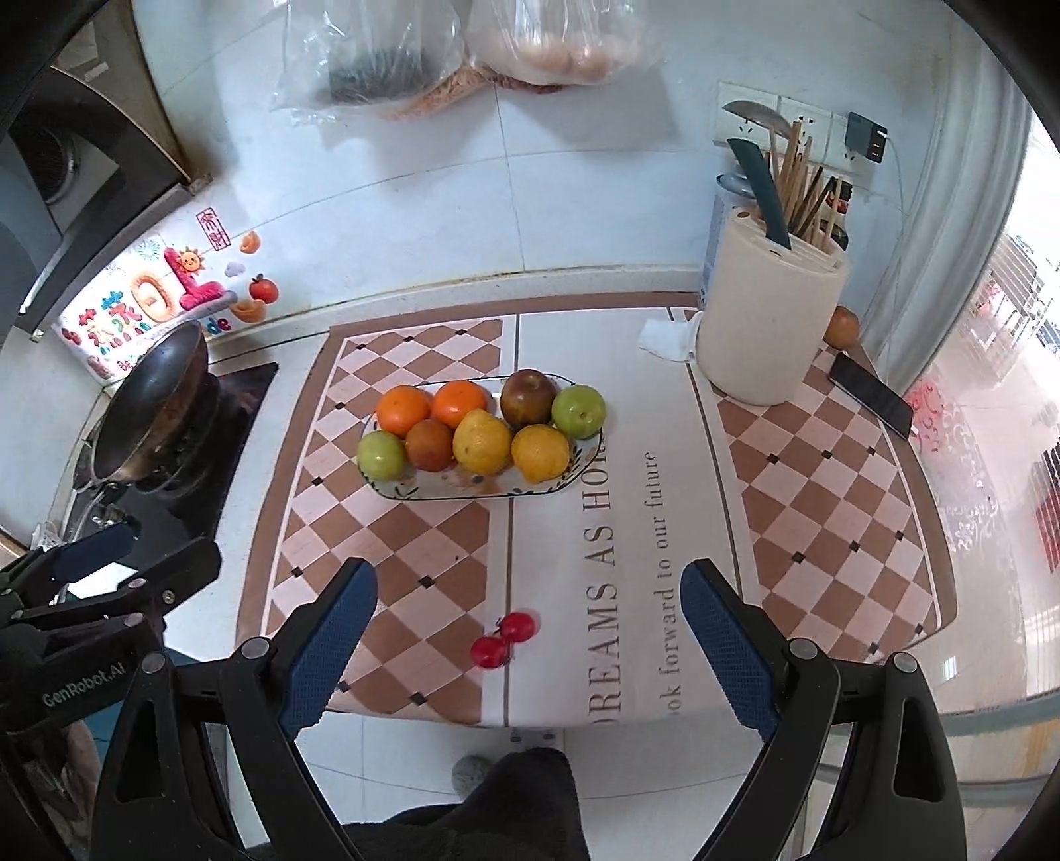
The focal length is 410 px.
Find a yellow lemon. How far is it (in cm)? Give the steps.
Position in the image: (538, 446)
Endpoints: (514, 461), (569, 442)
Apparent size = √((569 - 514)² + (461 - 442)²) = 58 px
Actual size ≈ 5.7 cm
Depth = focal length · actual size / apparent size = 410 · 5.7 / 58 = 40.3 cm
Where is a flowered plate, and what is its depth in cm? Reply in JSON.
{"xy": [454, 482], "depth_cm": 43.7}
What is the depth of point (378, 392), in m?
0.54
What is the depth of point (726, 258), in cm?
36.4
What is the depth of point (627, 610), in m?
0.35
